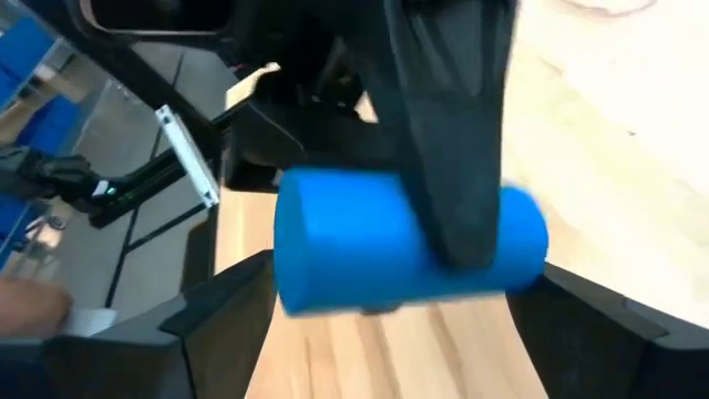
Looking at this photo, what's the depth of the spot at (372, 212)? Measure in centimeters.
7 cm, roughly.
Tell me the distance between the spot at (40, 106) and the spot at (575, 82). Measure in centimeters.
About 423 cm apart.
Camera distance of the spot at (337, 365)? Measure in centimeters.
Estimated at 28 cm.
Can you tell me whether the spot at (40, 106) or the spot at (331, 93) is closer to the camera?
The spot at (331, 93), I think.
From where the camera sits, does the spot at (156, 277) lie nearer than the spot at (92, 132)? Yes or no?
yes
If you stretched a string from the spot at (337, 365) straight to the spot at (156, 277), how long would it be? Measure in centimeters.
That's roughly 204 cm.
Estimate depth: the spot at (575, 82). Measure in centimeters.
Somewhere near 32 cm.
